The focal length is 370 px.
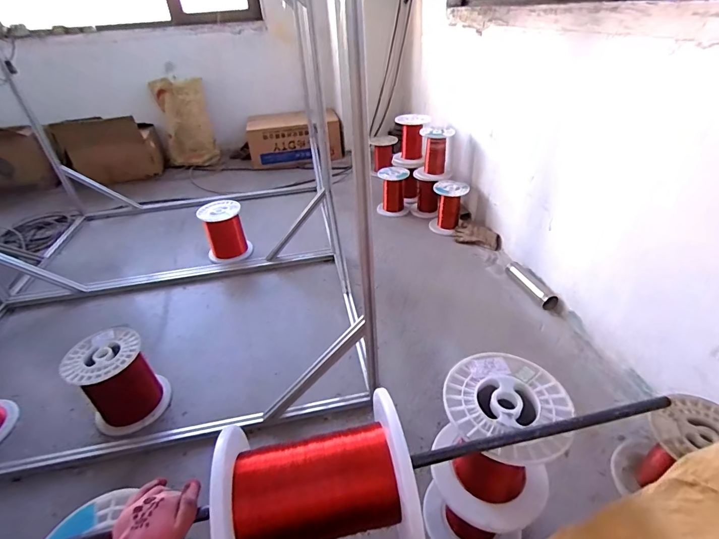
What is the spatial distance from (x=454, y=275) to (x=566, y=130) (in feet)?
2.183

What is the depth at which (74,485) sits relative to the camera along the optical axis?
1011mm

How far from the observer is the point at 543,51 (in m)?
1.265

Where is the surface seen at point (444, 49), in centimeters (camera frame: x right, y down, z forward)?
(43.5, -112.6, 191.6)

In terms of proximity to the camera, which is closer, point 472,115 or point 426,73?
point 472,115

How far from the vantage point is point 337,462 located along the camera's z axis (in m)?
0.490

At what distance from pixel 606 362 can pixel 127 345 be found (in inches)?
55.81

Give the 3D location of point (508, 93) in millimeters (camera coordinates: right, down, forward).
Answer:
(586, -693, 1472)

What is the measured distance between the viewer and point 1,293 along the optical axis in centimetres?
170.9

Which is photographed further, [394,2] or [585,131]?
[394,2]

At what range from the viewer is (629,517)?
49.8 cm

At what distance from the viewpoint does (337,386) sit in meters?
1.198

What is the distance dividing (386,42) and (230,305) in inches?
67.46

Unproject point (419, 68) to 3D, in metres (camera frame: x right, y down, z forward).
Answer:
(0.370, -1.235, 2.297)

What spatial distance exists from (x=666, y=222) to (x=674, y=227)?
1.04 inches

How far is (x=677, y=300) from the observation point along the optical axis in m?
0.928

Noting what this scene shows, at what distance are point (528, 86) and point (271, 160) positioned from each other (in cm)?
182.7

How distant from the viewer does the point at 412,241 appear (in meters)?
1.826

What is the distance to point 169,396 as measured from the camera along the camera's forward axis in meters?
1.179

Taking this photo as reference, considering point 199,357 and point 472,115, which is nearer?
point 199,357

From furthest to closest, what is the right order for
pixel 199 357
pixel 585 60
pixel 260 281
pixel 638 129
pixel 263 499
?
pixel 260 281 > pixel 199 357 > pixel 585 60 > pixel 638 129 > pixel 263 499

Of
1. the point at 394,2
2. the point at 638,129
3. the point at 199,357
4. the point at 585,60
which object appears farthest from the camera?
the point at 394,2

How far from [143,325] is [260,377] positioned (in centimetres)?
52.4
